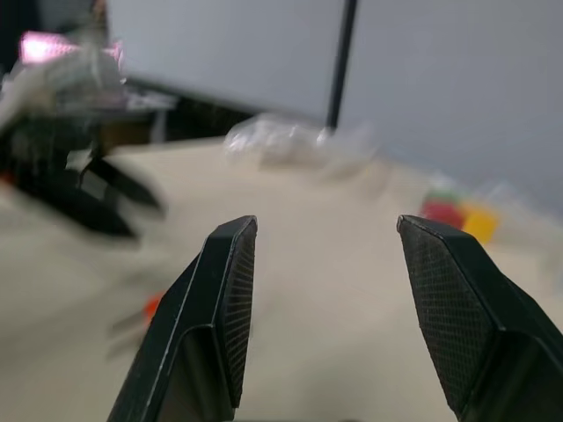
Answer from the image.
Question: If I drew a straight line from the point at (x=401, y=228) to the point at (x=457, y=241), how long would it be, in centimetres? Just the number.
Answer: 2.6

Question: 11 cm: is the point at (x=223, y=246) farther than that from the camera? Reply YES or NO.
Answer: NO

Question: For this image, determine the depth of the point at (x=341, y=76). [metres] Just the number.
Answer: 0.943

